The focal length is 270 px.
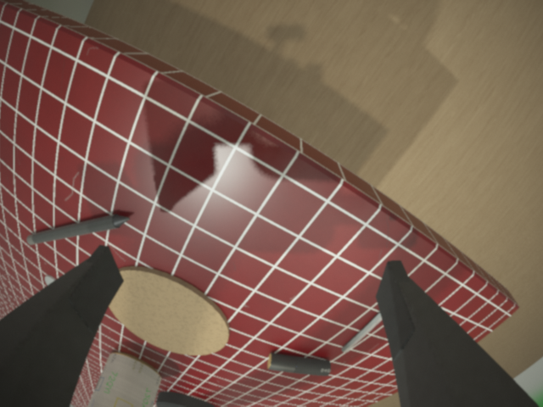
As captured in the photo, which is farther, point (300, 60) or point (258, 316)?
point (300, 60)

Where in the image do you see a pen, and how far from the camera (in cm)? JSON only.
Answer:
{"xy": [78, 229], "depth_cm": 13.7}

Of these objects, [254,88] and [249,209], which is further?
[254,88]

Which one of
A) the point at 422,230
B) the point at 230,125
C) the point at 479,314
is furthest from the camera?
the point at 479,314

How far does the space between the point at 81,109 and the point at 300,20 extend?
755 millimetres

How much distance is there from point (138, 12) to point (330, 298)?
0.984 meters

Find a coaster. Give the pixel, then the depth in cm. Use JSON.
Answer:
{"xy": [169, 312], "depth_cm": 17.0}

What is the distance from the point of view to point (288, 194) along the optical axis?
122 millimetres

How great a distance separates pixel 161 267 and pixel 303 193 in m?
0.100

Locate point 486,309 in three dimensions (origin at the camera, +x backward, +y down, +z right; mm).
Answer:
(-159, 91, 178)

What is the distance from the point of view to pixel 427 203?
35.59 inches

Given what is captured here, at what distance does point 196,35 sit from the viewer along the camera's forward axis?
27.36 inches

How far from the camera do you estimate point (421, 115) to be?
75.1cm

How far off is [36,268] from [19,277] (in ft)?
0.217

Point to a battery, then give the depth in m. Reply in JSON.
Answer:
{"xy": [299, 365], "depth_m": 0.182}

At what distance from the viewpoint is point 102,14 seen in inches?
25.63

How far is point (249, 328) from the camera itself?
0.176 meters

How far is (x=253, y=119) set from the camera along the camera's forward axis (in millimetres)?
116

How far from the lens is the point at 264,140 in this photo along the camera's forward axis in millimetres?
111

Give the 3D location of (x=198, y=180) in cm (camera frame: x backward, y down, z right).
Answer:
(-12.3, -1.1, -3.5)
